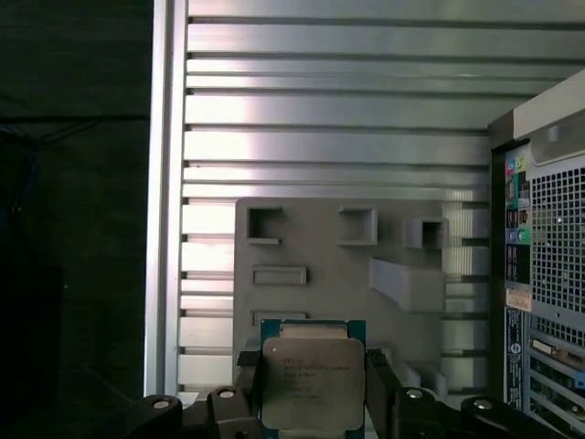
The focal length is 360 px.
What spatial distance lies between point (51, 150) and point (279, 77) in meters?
1.19

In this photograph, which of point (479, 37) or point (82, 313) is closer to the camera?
point (479, 37)

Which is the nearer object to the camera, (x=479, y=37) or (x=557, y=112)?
(x=557, y=112)

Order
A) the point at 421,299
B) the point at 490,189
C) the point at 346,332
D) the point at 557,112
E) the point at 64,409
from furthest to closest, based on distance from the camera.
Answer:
the point at 64,409 > the point at 490,189 > the point at 557,112 > the point at 421,299 > the point at 346,332

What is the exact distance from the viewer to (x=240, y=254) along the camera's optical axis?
1.252ft

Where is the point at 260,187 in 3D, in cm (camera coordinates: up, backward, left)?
(3.9, -39.2, 3.3)

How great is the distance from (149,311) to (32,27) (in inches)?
55.87

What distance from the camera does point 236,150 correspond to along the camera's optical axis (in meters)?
0.39

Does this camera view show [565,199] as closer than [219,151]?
Yes

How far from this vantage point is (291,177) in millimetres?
392

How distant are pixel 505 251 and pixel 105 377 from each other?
1.29 meters

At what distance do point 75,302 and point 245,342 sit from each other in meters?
1.11

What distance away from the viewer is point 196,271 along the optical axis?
1.277ft

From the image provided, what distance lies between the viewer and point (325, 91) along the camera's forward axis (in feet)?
1.30

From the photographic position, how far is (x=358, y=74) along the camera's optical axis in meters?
0.40

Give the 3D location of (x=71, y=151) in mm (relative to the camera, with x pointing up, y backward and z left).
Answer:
(251, -1254, 764)

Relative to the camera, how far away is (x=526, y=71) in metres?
0.39

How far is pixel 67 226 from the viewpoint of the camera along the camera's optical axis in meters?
1.25

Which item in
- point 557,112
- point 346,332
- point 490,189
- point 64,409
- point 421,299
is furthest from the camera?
point 64,409

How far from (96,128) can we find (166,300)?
1102mm

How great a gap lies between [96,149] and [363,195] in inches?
45.96

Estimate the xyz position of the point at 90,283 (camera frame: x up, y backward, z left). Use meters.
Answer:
(-0.207, -1.231, 0.686)

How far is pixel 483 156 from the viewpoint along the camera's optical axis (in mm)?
391
